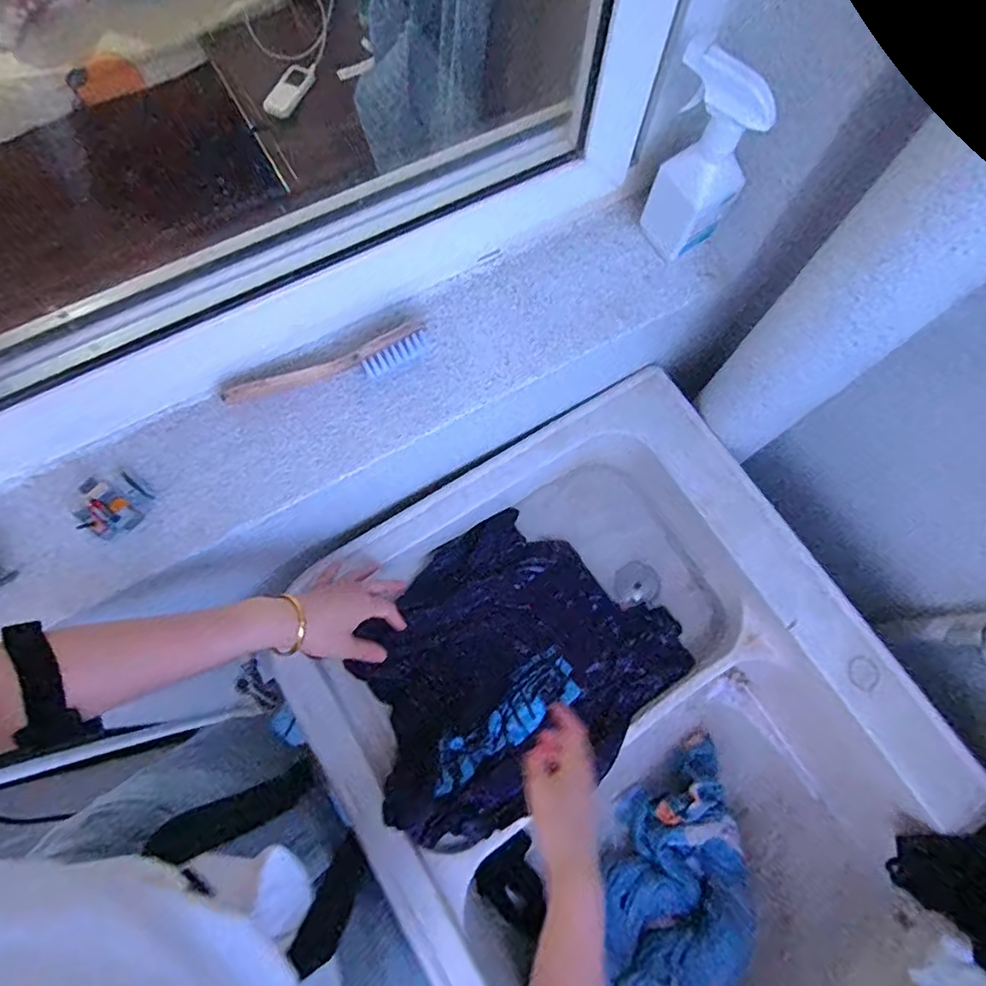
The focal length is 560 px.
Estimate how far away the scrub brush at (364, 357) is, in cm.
55.4
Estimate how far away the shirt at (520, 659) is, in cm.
67.2
